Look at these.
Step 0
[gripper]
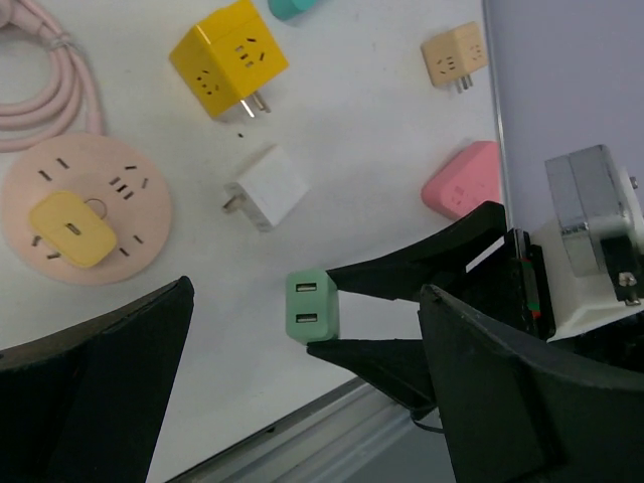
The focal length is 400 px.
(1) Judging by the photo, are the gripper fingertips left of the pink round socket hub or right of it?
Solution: Right
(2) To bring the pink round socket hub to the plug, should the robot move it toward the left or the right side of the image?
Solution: Right
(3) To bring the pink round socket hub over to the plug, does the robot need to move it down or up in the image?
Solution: Up
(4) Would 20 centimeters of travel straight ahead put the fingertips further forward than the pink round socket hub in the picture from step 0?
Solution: Yes
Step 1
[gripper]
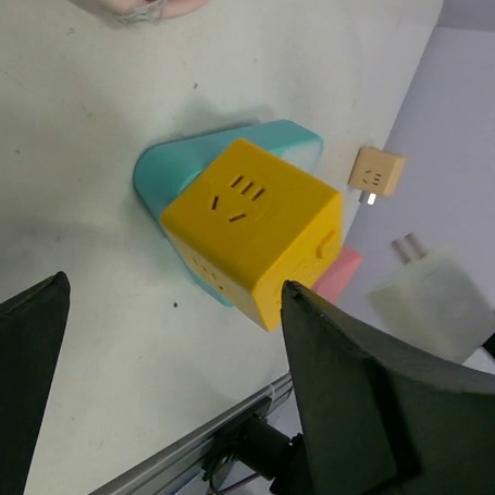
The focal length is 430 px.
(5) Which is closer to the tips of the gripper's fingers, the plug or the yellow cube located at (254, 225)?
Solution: The yellow cube
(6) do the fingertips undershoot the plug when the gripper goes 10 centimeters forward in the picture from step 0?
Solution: Yes
